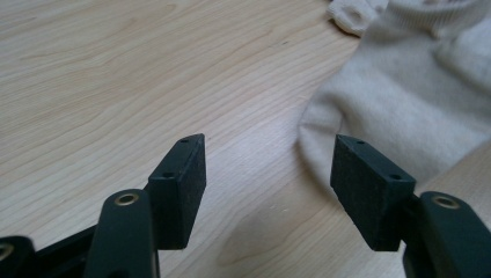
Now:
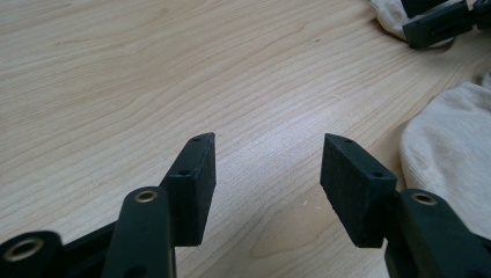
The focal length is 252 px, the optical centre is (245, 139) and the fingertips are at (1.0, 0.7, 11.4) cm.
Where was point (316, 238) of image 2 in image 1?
[284, 240]
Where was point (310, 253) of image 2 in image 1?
[278, 256]
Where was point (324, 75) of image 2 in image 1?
[292, 77]
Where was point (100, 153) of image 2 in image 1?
[65, 168]
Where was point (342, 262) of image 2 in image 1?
[309, 263]
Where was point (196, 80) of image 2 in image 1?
[164, 89]
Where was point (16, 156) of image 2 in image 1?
out of view
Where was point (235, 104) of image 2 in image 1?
[203, 111]
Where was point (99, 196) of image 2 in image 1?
[64, 212]
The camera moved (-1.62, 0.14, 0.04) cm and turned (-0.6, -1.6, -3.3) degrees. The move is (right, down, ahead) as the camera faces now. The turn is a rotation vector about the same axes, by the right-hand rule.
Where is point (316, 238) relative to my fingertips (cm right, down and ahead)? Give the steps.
Same point in image 1: (284, 240)
Lens distortion: small
Without the rotation = (284, 240) rotated by (0.6, 1.6, 3.3) degrees = (285, 240)
Shift in x = 285 - 316 = -31 px
Pixels from centre = 285 - 245 = 40 px
Depth = (focal length × move right - pixels from centre × move ahead) / shift = (252 × (-1.62) - 40 × 0.04) / (-31) = (-408.24 - 1.6) / (-31) = -409.84 / (-31) = 13.2 cm
Right of the camera = (x - centre x) × depth / focal length = (316 - 245) × 13.2 / 252 = 3.7 cm
Down from the camera = (y - centre y) × depth / focal length = (238 - 139) × 13.2 / 252 = 5.2 cm
From the fingertips = (right, down, depth) - fingertips = (3.7, 5.2, 13.2) - (1.0, 0.7, 11.4) = (2.7, 4.5, 1.8) cm
Between the fingers? no
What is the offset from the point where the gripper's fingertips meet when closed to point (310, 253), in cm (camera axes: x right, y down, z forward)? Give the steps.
Same point in image 1: (278, 256)
Lens distortion: small
Without the rotation = (278, 256) rotated by (0.6, 1.6, 3.3) degrees = (278, 255)
Shift in x = 278 - 310 = -32 px
Pixels from centre = 278 - 245 = 33 px
Depth = (focal length × move right - pixels from centre × move ahead) / shift = (252 × (-1.62) - 33 × 0.04) / (-32) = (-408.24 - 1.32) / (-32) = -409.56 / (-32) = 12.8 cm
Right of the camera = (x - centre x) × depth / focal length = (310 - 245) × 12.8 / 252 = 3.3 cm
Down from the camera = (y - centre y) × depth / focal length = (253 - 139) × 12.8 / 252 = 5.8 cm
From the fingertips = (right, down, depth) - fingertips = (3.3, 5.8, 12.8) - (1.0, 0.7, 11.4) = (2.3, 5.1, 1.4) cm
Between the fingers? no
